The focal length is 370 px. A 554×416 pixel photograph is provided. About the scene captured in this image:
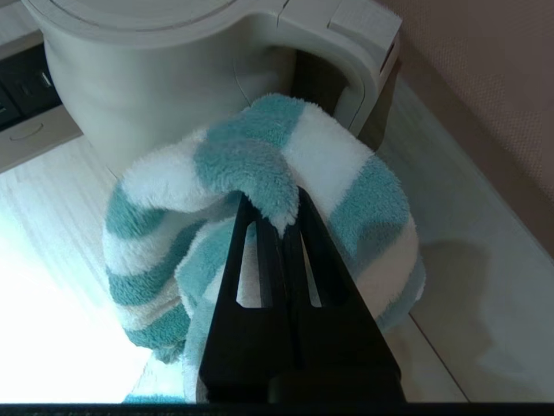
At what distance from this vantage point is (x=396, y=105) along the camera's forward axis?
185 mm

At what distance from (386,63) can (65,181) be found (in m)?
0.281

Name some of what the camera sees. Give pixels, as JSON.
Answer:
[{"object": "fluffy cloth", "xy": [258, 174]}]

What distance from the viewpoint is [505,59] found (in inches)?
5.88

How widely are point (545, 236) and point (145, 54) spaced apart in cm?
17.5

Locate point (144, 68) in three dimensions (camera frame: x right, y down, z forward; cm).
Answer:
(-5.4, -5.6, 14.6)

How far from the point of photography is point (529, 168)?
0.163 m

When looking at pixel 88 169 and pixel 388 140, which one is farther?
pixel 88 169

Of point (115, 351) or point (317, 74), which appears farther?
point (115, 351)

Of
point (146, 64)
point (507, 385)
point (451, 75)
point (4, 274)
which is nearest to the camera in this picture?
point (146, 64)

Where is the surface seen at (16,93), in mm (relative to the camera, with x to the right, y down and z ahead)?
(-241, -106, 322)

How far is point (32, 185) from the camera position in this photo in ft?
1.009

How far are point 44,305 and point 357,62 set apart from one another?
0.930 feet

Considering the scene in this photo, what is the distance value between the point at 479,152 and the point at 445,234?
5.0 cm

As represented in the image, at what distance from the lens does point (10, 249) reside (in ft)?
0.946

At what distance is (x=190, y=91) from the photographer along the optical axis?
16.2cm

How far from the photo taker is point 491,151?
171 millimetres

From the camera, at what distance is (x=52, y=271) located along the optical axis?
0.286 metres
